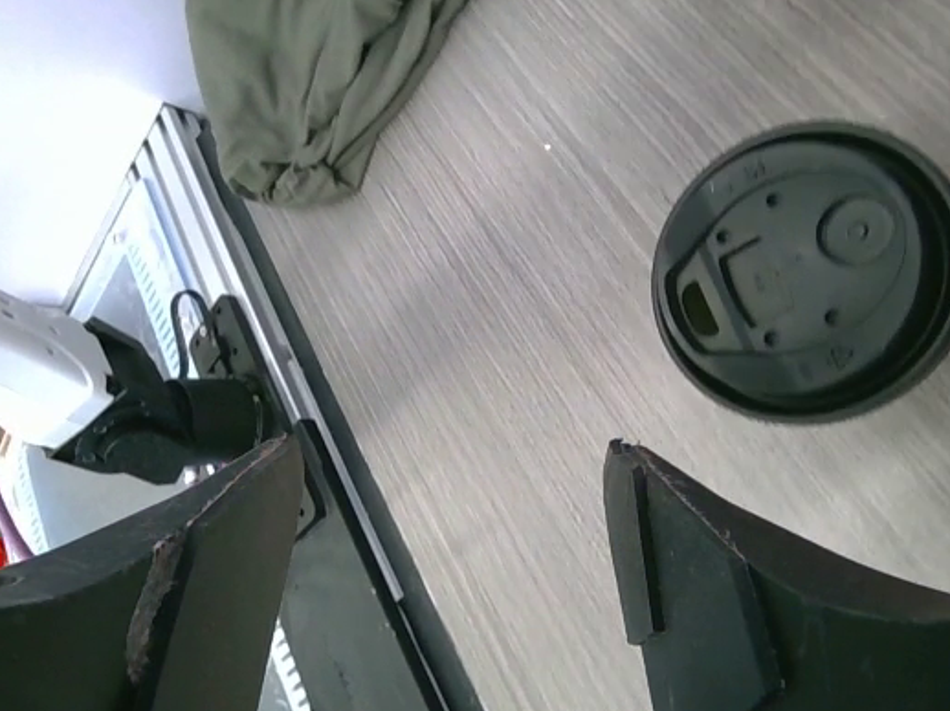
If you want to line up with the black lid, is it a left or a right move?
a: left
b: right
b
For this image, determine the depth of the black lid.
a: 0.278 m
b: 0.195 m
b
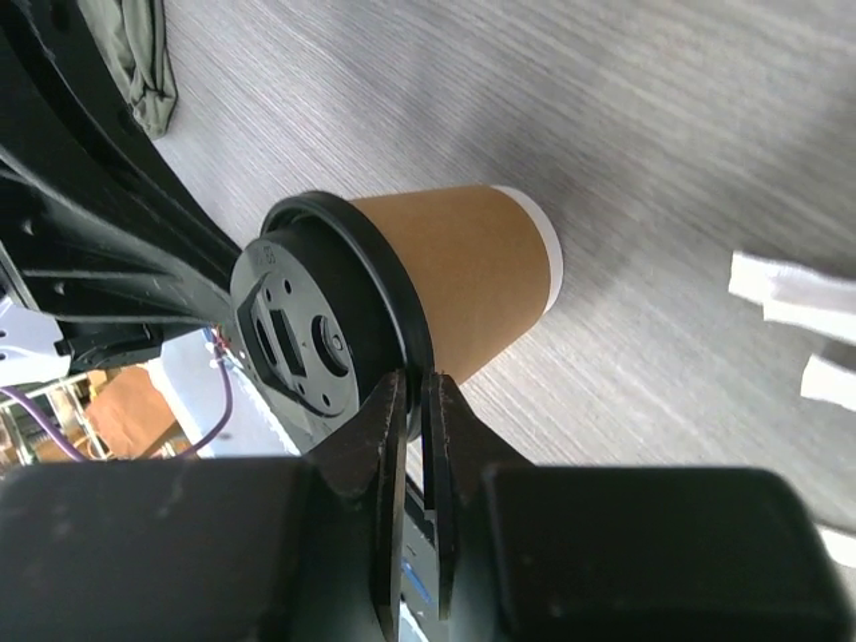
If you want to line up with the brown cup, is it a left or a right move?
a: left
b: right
b
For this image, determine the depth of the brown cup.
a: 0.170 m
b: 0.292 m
a
